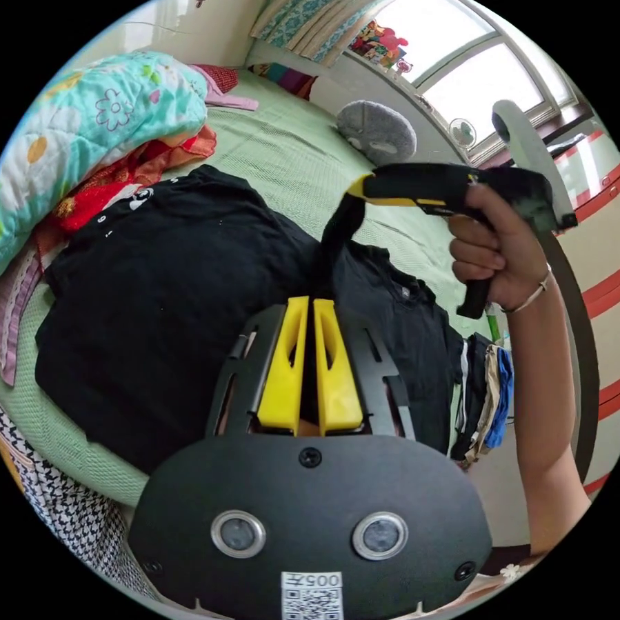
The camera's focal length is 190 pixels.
Of the spot at (306, 151) and the spot at (245, 272), which lies nearer to the camera?

The spot at (245, 272)

The spot at (412, 343) from the spot at (376, 277), distance?

~155 mm

Please tell me the depth of the spot at (376, 277) as seen from the camera.

~342 mm

Estimate the camera's range to the spot at (283, 146).

~380 mm

